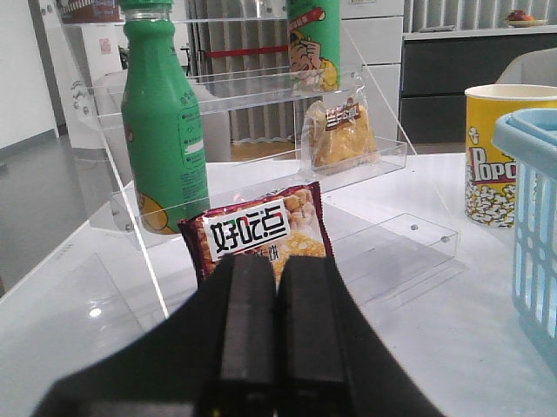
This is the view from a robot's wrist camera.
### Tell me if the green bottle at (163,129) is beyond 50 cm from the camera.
No.

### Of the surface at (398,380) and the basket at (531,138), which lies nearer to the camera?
The surface at (398,380).

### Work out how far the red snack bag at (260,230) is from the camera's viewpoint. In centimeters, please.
37 cm.

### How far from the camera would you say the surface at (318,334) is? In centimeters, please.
8 cm.

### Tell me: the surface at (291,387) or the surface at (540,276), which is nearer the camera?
The surface at (291,387).

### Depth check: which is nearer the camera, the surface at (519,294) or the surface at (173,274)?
The surface at (519,294).

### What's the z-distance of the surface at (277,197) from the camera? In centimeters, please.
39 cm.

